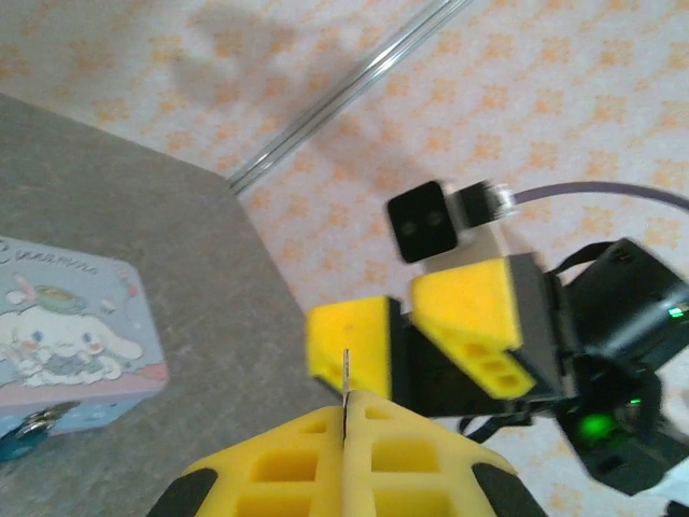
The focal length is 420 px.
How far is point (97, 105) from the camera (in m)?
0.600
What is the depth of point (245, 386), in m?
0.557
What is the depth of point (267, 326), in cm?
69.5
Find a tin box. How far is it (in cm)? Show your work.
Location: (75, 323)
Opposite edges: (84, 253), (84, 429)
Apparent size = 429 - 253 = 176 px
Real size ≈ 14.3 cm
Distance from the camera = focal length * real size / apparent size = 420 * 14.3 / 176 = 34.1 cm
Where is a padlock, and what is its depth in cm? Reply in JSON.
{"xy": [24, 439], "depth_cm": 28.6}
